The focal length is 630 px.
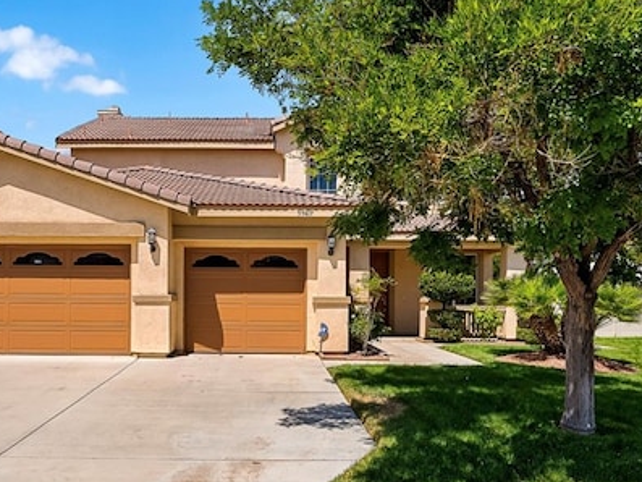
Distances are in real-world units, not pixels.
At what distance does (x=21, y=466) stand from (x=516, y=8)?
21.7 feet

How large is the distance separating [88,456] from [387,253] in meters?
14.5

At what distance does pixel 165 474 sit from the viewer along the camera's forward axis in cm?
640

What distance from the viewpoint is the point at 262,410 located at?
940 cm

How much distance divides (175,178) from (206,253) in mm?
3644

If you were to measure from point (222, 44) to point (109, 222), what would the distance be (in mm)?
7293

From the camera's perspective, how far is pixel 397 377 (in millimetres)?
12000

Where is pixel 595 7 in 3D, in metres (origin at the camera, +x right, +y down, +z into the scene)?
(2.12, -1.80, 4.91)

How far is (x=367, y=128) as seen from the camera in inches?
221

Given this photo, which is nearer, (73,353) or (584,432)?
(584,432)

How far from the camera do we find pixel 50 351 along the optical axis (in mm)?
14173

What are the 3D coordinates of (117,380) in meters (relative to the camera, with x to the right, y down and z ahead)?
(-3.75, 2.57, 11.42)

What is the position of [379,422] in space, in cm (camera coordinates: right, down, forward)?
(79, 248, 849)

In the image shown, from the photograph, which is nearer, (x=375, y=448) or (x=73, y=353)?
(x=375, y=448)

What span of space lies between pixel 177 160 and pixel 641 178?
17441 millimetres

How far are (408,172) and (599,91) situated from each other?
1718 mm

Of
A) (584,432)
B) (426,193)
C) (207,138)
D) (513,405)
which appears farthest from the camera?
(207,138)

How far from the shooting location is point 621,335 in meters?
20.4

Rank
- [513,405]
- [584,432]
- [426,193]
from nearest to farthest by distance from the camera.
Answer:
[426,193] < [584,432] < [513,405]

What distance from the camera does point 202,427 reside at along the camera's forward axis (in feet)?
27.1

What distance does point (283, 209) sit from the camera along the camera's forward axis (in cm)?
1446

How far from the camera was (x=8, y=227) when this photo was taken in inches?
546

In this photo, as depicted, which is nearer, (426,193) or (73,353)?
(426,193)
